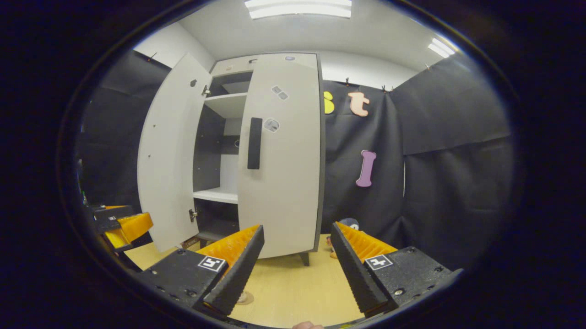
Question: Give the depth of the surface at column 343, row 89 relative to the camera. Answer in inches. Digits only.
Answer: 40.3

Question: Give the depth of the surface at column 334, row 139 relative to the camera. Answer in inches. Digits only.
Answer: 39.5

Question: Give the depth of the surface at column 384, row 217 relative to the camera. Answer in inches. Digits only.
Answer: 37.5

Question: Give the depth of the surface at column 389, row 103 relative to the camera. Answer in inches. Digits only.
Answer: 37.2

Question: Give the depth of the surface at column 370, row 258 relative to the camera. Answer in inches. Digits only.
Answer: 2.7

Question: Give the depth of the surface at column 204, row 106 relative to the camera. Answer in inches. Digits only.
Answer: 20.5

